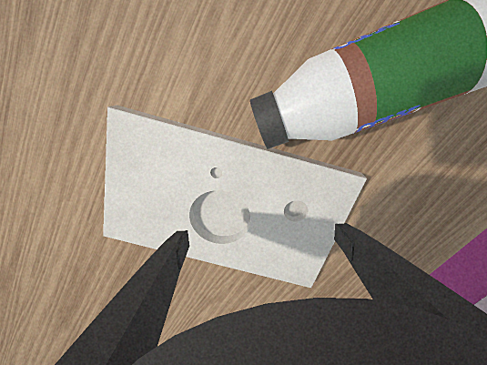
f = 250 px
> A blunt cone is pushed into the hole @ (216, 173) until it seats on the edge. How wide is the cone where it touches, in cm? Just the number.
0.8
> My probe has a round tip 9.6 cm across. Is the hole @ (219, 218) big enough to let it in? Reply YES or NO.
NO
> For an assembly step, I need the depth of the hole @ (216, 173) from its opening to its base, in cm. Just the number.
0.4
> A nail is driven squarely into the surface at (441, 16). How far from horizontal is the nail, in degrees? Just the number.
40
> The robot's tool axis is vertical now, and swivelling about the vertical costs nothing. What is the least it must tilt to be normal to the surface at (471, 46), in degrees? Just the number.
5
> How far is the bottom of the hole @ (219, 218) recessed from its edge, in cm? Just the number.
1.1
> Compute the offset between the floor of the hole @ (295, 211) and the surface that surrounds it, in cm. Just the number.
0.8
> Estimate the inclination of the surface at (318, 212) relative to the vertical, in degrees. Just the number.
90
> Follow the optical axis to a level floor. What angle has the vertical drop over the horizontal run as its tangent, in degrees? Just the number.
67
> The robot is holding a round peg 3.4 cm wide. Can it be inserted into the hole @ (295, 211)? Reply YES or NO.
NO
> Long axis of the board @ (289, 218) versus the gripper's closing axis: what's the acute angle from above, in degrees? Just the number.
17
